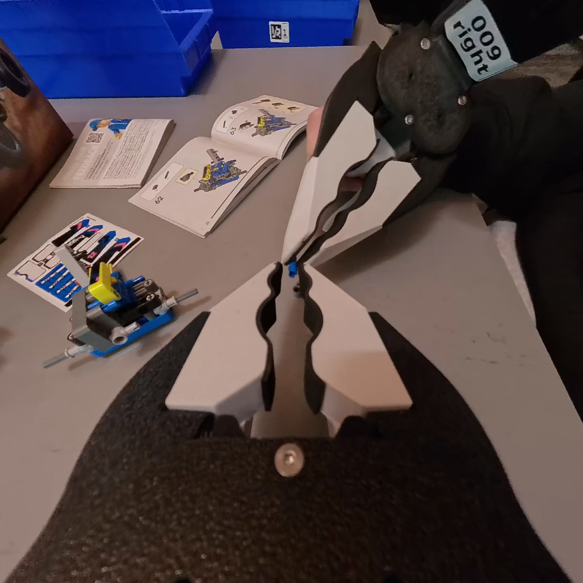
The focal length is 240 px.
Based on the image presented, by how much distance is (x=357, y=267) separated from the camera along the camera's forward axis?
0.670 feet

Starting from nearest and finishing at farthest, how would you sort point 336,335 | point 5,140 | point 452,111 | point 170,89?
point 336,335 → point 452,111 → point 5,140 → point 170,89

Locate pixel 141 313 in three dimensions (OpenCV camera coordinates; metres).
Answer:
(-0.100, 0.015, 0.163)

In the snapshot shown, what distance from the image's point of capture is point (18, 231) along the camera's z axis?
9.30 inches

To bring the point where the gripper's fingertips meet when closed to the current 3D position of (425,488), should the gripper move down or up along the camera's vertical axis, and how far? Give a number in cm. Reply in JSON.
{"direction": "down", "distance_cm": 5.1}

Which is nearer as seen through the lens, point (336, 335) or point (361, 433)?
point (361, 433)

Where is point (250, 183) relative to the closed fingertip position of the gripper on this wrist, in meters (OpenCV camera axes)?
(-0.042, -0.099, 0.104)

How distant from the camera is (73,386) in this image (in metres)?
0.162

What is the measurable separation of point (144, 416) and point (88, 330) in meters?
0.106

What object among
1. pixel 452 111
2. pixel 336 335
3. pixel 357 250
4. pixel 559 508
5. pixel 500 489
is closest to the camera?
pixel 500 489

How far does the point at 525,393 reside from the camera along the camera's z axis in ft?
0.496

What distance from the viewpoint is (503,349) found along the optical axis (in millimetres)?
165

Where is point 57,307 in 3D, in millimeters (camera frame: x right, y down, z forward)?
(-184, 13, 193)

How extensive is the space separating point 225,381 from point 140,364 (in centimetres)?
13.2

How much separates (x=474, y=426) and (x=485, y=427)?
0.384 feet

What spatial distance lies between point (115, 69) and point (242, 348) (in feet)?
1.585

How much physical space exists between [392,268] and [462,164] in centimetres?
13.3

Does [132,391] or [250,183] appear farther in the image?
[250,183]

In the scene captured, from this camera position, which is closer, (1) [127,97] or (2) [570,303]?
(2) [570,303]

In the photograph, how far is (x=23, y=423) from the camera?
151 millimetres

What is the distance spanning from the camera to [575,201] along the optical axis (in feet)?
0.703

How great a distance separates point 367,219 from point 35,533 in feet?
0.816

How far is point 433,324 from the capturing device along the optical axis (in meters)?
0.176

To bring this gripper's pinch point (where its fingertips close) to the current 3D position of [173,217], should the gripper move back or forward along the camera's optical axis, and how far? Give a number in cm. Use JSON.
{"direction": "forward", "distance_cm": 8.5}

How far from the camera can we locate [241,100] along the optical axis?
0.362 metres

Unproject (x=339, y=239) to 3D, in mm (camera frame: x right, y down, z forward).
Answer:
(30, -32, 152)

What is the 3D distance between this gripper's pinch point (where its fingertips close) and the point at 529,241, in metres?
0.224
